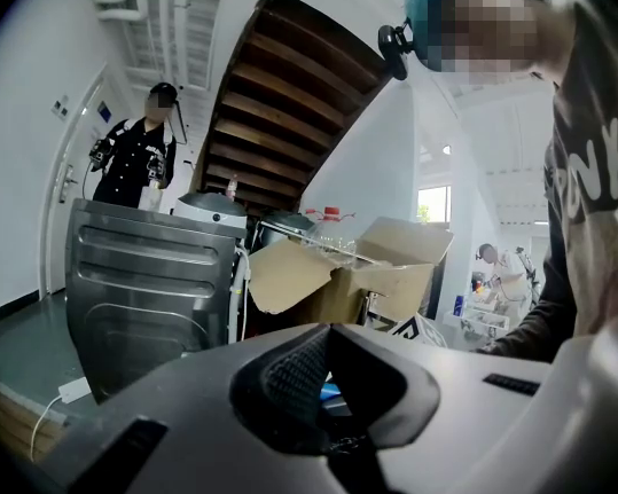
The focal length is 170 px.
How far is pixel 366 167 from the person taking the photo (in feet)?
4.61

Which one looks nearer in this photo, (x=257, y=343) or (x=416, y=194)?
(x=257, y=343)

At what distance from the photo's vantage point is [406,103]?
1059mm

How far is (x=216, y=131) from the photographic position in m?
1.40

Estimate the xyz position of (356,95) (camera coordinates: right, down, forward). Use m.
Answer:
(0.416, -1.441, 1.272)

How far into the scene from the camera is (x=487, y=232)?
2.68 meters

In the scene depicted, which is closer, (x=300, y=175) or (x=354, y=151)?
(x=354, y=151)

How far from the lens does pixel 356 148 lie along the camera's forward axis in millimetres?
1544

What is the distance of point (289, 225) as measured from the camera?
58.71 inches

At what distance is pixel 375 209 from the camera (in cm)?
127.9

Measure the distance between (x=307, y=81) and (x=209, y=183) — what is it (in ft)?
5.26

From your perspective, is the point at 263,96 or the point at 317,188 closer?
the point at 263,96

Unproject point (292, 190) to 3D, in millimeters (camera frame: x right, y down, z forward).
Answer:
(-227, -768, 2296)

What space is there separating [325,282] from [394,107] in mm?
1672

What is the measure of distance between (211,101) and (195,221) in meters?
2.68

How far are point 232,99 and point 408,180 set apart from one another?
1650 mm

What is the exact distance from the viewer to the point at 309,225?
62.34 inches
